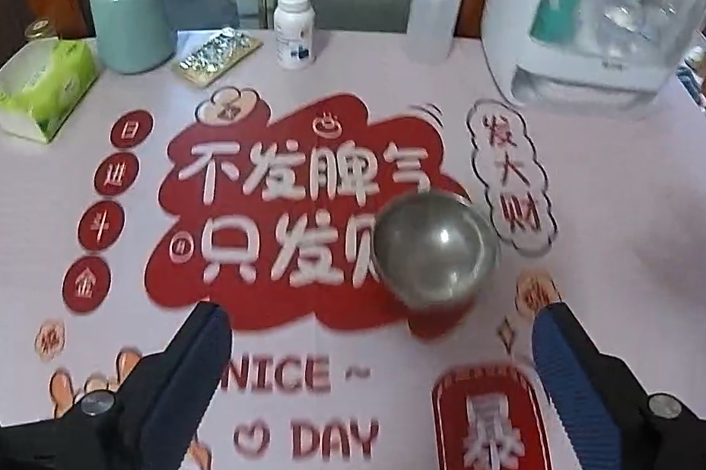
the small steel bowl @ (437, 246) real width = 0.109m
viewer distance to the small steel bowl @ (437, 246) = 0.416m
